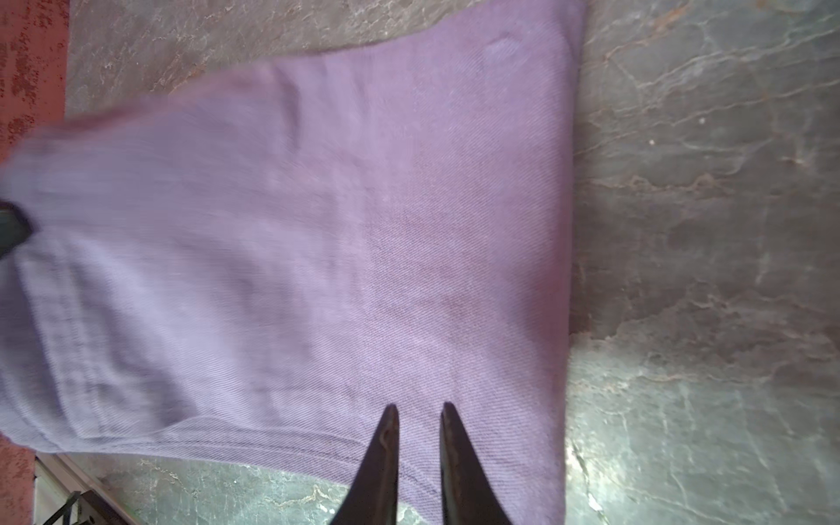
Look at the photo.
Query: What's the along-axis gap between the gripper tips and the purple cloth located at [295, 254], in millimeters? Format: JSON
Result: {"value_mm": 92}
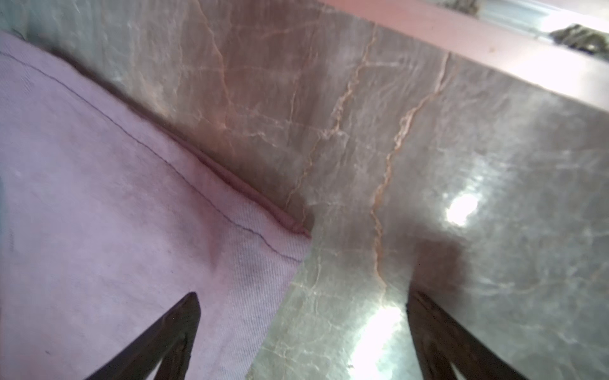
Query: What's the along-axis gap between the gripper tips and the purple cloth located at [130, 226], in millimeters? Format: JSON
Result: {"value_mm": 52}
